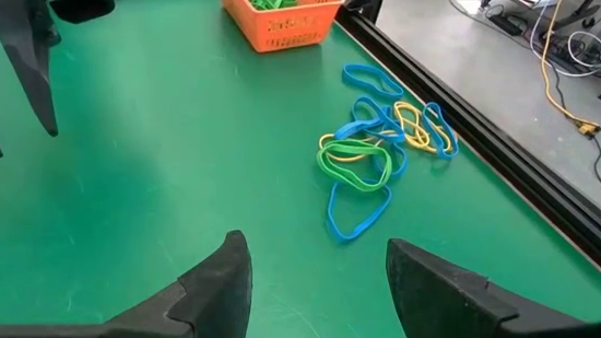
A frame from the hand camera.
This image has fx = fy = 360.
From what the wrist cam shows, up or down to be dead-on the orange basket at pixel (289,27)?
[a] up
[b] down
a
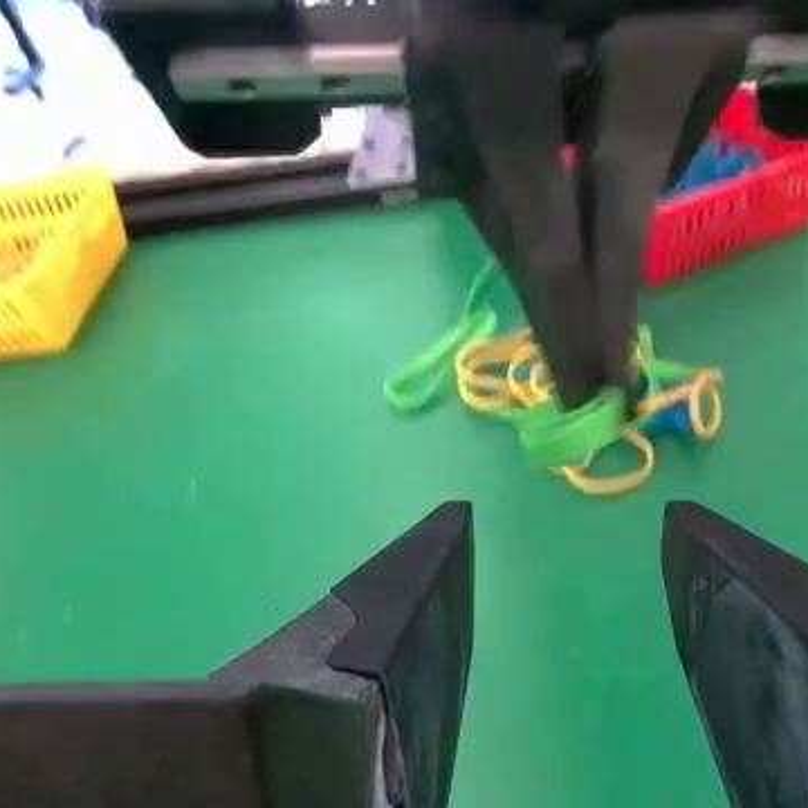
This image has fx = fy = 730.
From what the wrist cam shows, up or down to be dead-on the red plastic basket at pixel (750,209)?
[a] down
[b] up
b
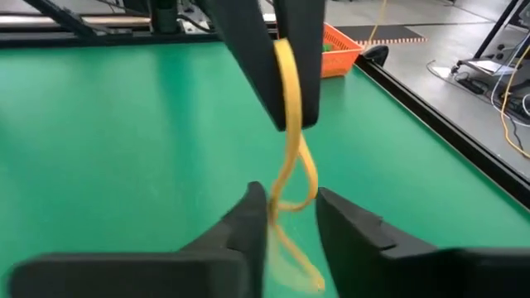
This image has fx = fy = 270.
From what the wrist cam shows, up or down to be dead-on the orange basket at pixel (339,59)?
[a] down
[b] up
b
